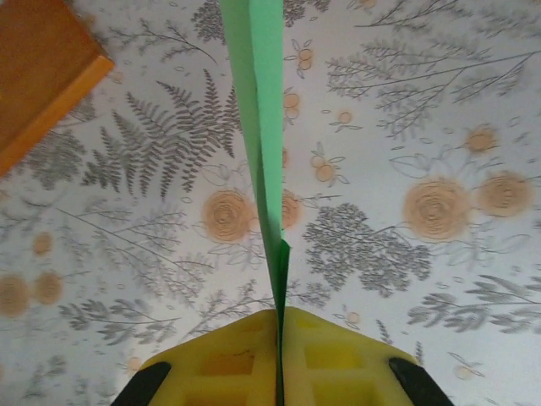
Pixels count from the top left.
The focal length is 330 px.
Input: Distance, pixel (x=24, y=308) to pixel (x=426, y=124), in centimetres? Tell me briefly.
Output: Estimated: 36.2 cm.
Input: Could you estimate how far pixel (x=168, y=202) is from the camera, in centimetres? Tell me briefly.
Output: Looks like 26.4 cm.
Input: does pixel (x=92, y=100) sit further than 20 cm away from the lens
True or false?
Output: true
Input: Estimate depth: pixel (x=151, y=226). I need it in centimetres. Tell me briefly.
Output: I'd estimate 26.6 cm.
